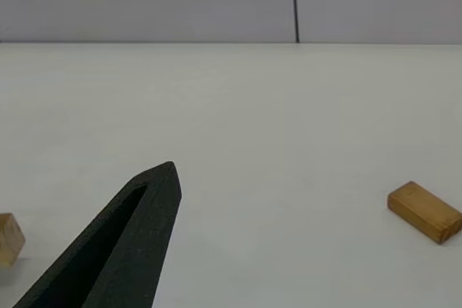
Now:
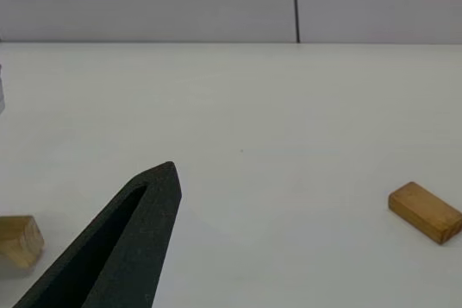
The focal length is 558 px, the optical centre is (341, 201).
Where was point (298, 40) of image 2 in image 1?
[297, 40]
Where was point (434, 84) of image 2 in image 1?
[433, 84]
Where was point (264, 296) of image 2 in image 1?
[262, 296]
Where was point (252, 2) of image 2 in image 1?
[250, 2]
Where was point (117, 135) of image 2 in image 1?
[115, 136]
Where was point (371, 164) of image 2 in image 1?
[370, 164]
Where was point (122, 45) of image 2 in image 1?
[121, 45]
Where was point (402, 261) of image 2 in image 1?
[401, 261]
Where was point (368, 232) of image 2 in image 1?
[367, 232]
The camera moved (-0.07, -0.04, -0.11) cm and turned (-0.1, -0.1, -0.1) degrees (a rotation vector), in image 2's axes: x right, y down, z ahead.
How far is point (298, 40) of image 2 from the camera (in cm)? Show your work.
Same point in image 1: (297, 40)
Lens distortion: small
Without the rotation = (297, 40) rotated by (0.1, 0.1, 0.1) degrees = (298, 39)
Shift in y = 39 - 40 = -1 px, too small to triangulate
Estimated depth ~ 70.0 cm
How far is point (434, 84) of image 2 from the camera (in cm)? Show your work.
Same point in image 1: (433, 84)
Lens distortion: small
Without the rotation = (433, 84) rotated by (0.1, 0.1, 0.1) degrees = (434, 83)
Shift in y = 83 - 84 = -1 px, too small to triangulate
Estimated depth ~ 62.4 cm
